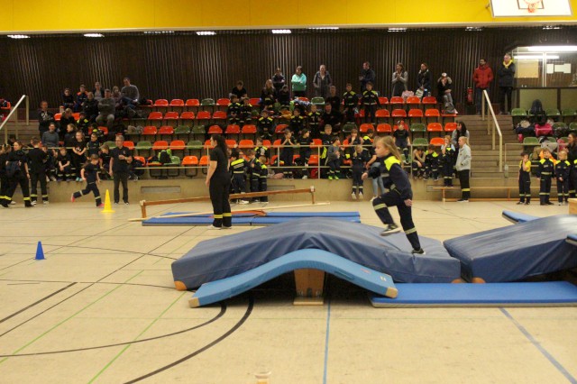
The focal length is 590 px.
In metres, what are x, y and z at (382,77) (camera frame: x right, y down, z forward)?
(4.13, -4.99, 25.64)

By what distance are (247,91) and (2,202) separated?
1191cm

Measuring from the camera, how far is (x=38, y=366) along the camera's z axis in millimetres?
4363

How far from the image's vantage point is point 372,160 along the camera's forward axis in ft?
57.6

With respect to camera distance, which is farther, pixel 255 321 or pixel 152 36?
pixel 152 36

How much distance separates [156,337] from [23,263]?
4459 millimetres

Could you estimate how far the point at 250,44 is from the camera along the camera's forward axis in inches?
1017

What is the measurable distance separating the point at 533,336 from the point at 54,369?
12.5 feet

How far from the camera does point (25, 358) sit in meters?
4.55

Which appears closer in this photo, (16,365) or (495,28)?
(16,365)

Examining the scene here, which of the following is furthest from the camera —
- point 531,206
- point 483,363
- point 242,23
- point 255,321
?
point 242,23

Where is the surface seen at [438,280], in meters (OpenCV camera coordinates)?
(1.66, 0.98, 6.48)

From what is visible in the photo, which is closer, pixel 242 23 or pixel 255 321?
pixel 255 321

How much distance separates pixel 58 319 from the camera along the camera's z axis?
5648mm

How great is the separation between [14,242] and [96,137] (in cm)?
977

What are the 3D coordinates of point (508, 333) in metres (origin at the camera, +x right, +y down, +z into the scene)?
(1.86, 1.19, 4.95)

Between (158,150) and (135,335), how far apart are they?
54.8ft

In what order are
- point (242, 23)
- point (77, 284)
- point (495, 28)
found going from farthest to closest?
point (495, 28) → point (242, 23) → point (77, 284)

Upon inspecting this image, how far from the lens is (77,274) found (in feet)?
25.5

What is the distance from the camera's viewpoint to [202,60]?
26.0m

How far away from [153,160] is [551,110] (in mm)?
14853

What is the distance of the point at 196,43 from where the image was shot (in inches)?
1022

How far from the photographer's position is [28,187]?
1773cm
